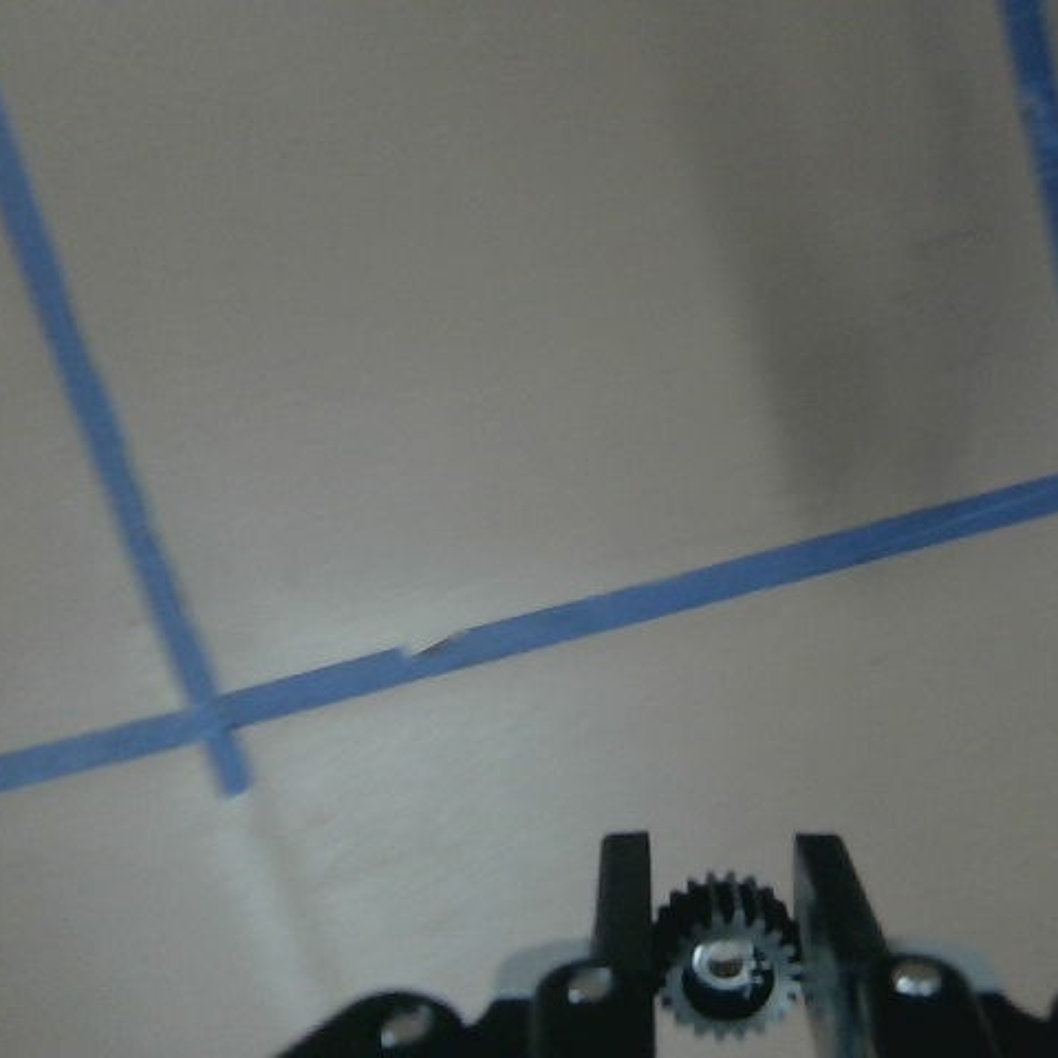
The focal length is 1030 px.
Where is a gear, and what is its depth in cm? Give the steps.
Pixel: (726, 935)
Edges: (657, 960), (796, 949)
Size in pixels = sqrt((796 - 657)**2 + (960 - 949)**2) = 139 px
Physical size ~ 1.8 cm
Distance = focal length * physical size / size in pixels = 1030 * 1.8 / 139 = 13.3 cm
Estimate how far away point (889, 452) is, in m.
0.260
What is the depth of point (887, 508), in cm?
26.2
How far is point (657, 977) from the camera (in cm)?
11.2
